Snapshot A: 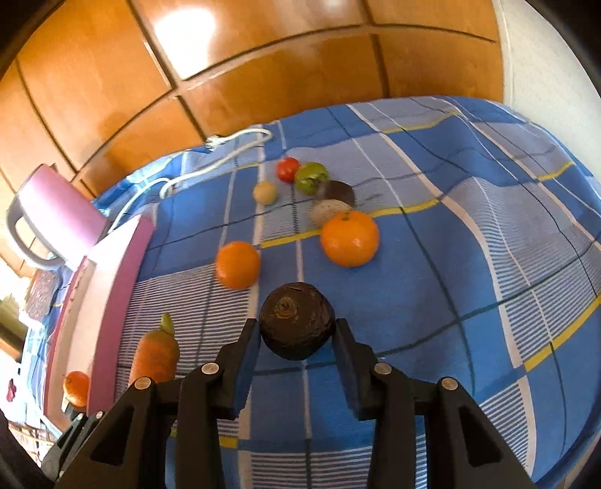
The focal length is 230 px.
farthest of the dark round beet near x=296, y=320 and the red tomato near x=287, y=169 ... red tomato
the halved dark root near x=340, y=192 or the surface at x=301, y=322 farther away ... halved dark root near x=340, y=192
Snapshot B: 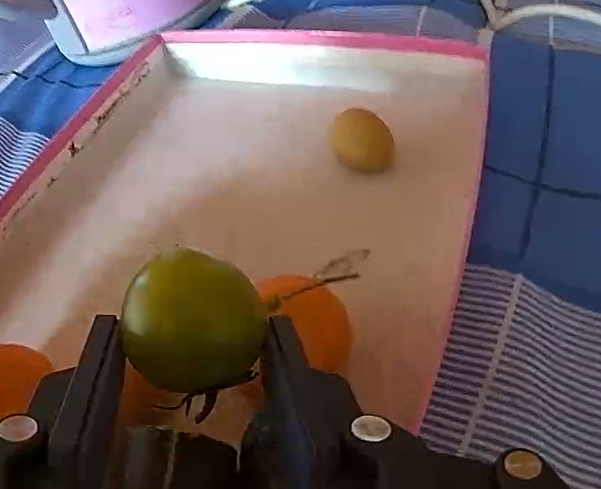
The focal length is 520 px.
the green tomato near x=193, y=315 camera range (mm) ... 105
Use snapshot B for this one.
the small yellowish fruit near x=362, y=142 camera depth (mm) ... 208
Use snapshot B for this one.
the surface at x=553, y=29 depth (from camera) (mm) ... 258
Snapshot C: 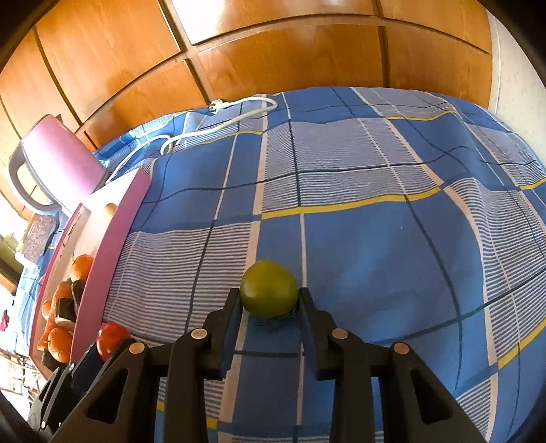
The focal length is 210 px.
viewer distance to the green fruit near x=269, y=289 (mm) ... 106
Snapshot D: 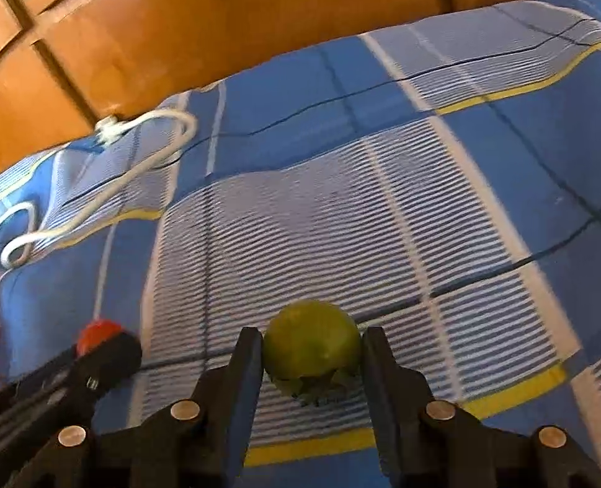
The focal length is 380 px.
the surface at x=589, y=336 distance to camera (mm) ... 94
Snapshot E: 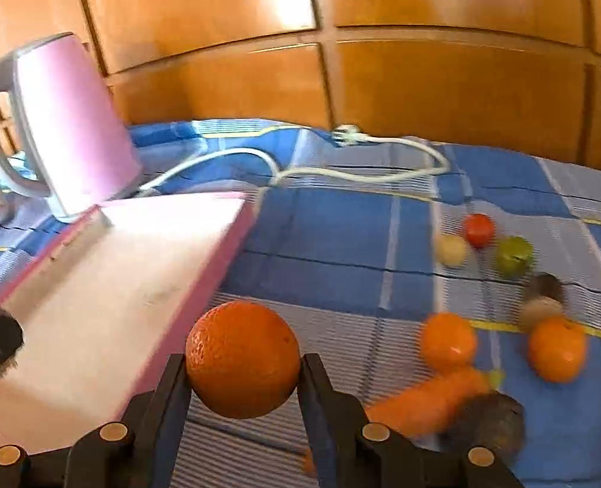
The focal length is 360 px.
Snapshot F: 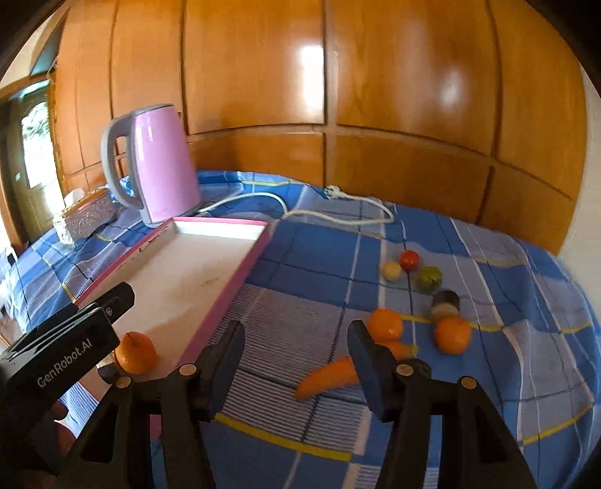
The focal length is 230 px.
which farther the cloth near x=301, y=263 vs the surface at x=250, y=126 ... surface at x=250, y=126
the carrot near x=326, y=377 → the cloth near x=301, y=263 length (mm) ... 170
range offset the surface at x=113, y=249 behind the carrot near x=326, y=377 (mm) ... 180
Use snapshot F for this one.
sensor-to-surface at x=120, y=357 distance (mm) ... 138
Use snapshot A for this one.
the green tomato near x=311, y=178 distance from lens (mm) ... 204
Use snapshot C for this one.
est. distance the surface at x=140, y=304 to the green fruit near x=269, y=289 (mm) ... 123
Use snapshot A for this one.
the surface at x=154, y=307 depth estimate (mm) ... 195
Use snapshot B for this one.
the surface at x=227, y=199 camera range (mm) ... 223
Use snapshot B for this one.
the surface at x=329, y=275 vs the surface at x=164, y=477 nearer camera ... surface at x=164, y=477
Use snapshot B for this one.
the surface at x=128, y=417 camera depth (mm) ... 143
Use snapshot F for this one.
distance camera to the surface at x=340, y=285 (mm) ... 271
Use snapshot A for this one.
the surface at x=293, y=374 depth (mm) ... 124
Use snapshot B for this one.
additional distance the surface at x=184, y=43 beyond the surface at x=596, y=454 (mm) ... 138
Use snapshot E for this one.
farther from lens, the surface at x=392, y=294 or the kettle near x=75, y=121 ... kettle near x=75, y=121
